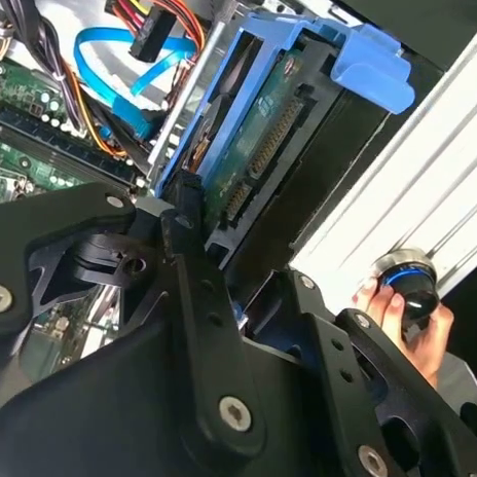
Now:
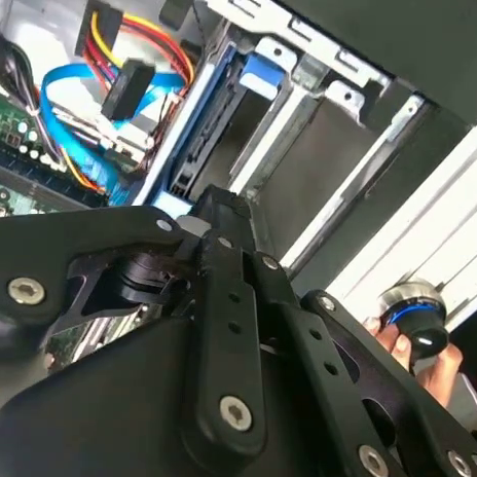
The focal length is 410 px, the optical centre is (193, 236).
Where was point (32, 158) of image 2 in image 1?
[53, 127]
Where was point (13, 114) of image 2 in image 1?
[37, 86]
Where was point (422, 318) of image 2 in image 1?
[414, 281]
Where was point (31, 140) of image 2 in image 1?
[52, 110]
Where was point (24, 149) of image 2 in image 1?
[45, 118]
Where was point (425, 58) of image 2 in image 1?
[403, 10]
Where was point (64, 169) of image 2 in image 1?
[83, 134]
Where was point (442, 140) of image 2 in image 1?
[420, 84]
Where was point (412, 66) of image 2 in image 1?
[393, 18]
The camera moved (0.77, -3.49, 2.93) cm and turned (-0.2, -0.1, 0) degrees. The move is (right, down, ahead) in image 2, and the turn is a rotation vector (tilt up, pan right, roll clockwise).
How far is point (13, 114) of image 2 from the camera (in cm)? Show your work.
In image 1: (37, 86)
Lens distortion: small
With the camera's turn undone = (37, 86) rotated by (0.2, 0.1, 0) degrees = (38, 84)
Disparity in y = 84 - 114 = -30 px
Pixels from centre = 84 - 236 = -152 px
Depth = (focal length * move down - pixels from centre * move ahead) / disparity = (410 * (-3.49) - (-152) * 2.93) / (-30) = (-1430.9 - (-445.36)) / (-30) = -985.54 / (-30) = 32.9 cm
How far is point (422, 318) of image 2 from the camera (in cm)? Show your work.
In image 1: (414, 281)
Lens distortion: small
With the camera's turn undone = (414, 281) rotated by (0.2, 0.1, 0) degrees = (415, 280)
Disparity in y = 280 - 318 = -38 px
Pixels from centre = 280 - 236 = 44 px
Depth = (focal length * move down - pixels from centre * move ahead) / disparity = (410 * (-3.49) - 44 * 2.93) / (-38) = (-1430.9 - 128.92) / (-38) = -1559.82 / (-38) = 41.0 cm
